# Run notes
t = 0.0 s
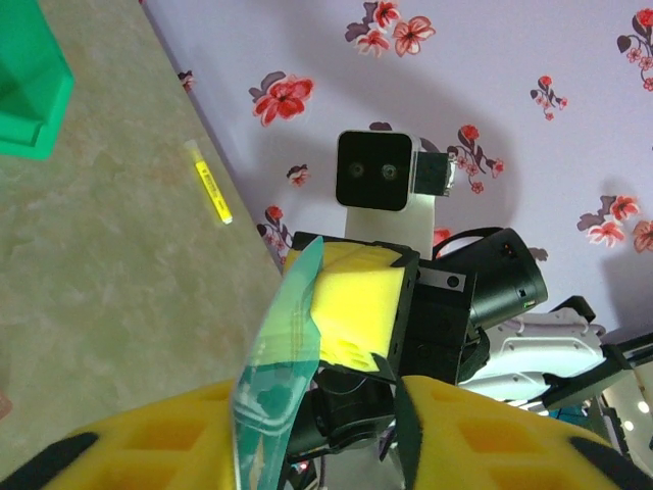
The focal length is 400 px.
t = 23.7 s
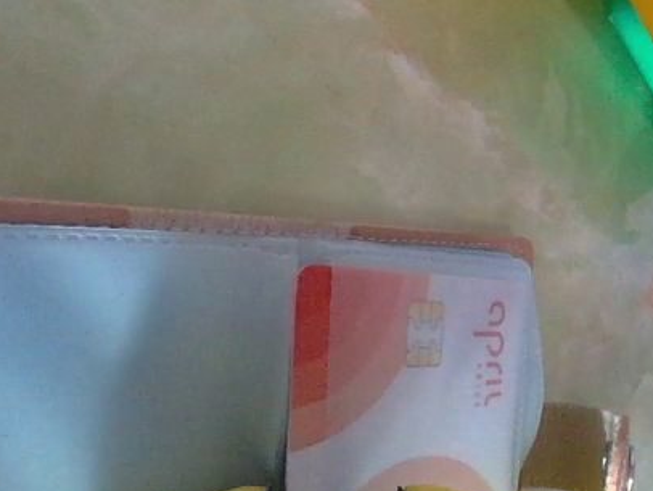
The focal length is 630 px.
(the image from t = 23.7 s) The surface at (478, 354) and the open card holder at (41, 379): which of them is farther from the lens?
The surface at (478, 354)
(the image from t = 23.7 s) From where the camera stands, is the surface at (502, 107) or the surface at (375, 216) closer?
The surface at (375, 216)
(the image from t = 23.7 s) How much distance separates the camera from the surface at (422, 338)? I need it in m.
0.105 m
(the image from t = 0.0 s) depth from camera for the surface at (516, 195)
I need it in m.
0.692 m
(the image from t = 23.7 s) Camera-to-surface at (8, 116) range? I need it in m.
0.077 m
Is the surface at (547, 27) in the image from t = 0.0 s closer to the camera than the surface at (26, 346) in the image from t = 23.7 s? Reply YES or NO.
NO
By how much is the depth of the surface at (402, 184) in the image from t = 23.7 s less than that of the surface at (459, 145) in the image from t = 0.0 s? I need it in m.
0.563 m
